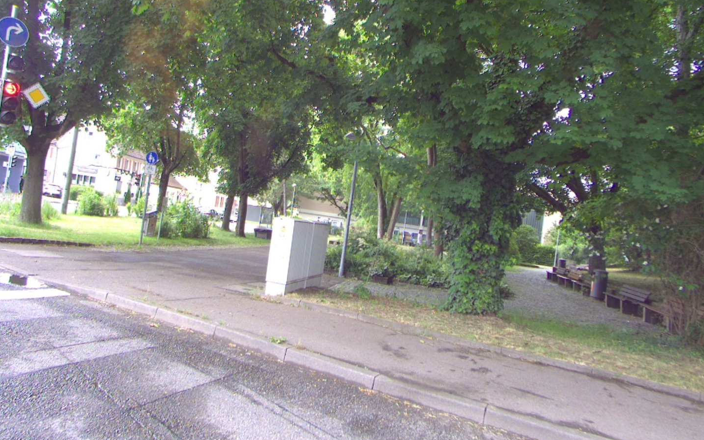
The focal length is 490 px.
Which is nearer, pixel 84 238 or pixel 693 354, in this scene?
pixel 693 354

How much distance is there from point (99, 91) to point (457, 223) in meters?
11.4

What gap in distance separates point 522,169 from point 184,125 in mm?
26636

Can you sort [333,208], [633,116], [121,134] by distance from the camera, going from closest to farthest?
[633,116], [121,134], [333,208]

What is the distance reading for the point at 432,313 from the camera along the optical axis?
8.64 meters

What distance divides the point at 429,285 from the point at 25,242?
36.0 ft

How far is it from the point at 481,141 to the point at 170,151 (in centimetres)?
2688

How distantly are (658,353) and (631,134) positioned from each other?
11.6 feet

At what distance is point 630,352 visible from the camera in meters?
7.94

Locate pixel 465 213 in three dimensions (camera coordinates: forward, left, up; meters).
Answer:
(8.80, -2.00, 0.12)

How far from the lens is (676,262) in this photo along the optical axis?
8352 mm

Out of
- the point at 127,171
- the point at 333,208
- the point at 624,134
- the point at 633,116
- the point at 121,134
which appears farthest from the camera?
the point at 333,208

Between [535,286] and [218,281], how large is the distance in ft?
52.0

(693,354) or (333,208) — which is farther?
(333,208)

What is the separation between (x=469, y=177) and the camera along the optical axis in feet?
28.5

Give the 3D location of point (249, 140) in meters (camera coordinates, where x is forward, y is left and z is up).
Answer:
(24.20, 5.21, 3.89)

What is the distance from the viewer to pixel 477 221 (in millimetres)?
8706

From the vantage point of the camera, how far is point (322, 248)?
10.1 m

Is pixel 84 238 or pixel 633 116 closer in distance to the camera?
pixel 633 116

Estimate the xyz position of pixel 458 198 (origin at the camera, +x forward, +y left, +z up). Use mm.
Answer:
(7895, -1679, 324)

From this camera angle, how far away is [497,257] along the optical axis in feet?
28.6

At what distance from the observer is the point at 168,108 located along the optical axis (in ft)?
40.4

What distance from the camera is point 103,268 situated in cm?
925
